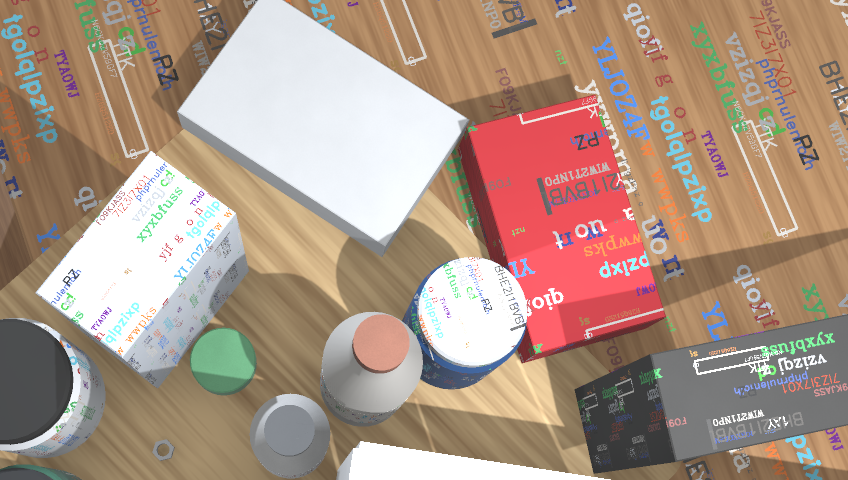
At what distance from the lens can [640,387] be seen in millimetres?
785

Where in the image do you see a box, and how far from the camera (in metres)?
(150, 269), 0.764 metres

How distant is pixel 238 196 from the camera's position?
0.969 meters

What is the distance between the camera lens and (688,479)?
3.143ft

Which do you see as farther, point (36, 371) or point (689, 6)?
point (689, 6)

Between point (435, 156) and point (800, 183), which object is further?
point (800, 183)

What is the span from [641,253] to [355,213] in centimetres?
19.6

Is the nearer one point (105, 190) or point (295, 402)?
point (295, 402)

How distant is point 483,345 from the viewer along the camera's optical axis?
2.709ft

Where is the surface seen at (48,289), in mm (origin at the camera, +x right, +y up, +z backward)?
(-208, -27, -757)

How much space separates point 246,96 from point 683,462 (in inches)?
15.65

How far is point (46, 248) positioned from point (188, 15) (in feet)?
0.645

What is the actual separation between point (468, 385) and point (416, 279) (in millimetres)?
86

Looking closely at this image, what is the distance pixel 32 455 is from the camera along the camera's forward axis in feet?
2.883

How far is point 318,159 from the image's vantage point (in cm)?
93.7

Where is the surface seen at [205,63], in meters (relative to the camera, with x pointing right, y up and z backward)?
(-0.158, 0.127, -0.987)

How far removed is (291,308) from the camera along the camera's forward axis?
95.7 cm

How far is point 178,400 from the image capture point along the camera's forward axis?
0.938m
